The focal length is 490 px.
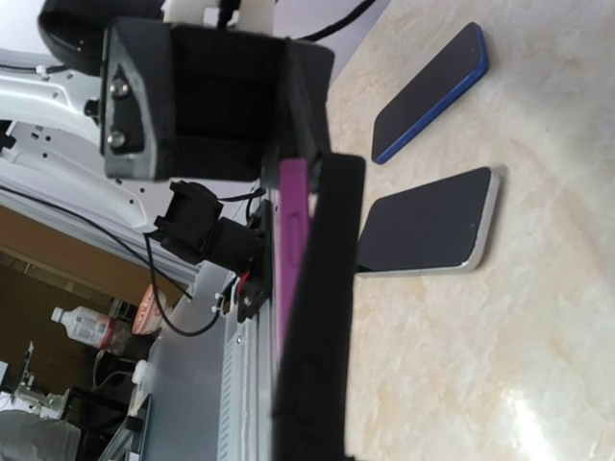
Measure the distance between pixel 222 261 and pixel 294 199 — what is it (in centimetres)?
51.8

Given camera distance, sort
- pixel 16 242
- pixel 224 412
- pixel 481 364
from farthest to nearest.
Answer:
pixel 16 242 > pixel 224 412 > pixel 481 364

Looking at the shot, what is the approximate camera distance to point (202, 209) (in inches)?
23.64

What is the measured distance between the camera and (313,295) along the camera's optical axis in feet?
0.286

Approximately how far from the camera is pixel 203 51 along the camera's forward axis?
0.193m

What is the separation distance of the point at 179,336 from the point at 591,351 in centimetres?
77.7

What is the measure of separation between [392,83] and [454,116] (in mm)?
154

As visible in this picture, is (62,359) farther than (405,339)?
Yes

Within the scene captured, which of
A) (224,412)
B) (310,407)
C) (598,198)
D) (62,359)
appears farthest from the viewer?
(62,359)

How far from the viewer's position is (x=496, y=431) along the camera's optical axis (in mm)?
223

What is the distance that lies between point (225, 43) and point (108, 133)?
0.060 m

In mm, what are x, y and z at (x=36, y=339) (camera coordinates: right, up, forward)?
(-2165, -882, 3634)

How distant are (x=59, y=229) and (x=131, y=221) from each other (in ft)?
1.208

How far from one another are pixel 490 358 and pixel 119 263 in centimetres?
170.3

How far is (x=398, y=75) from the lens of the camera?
0.509 metres

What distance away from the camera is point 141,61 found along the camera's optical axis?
0.506 ft

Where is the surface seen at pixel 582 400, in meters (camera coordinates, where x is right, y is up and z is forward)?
(0.122, -0.074, 0.190)

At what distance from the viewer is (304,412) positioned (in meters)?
0.072

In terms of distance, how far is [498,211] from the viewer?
291 mm

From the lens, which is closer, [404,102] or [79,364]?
[404,102]

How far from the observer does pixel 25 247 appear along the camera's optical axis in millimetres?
1636

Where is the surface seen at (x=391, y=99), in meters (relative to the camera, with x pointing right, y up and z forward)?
(0.093, 0.138, 0.499)
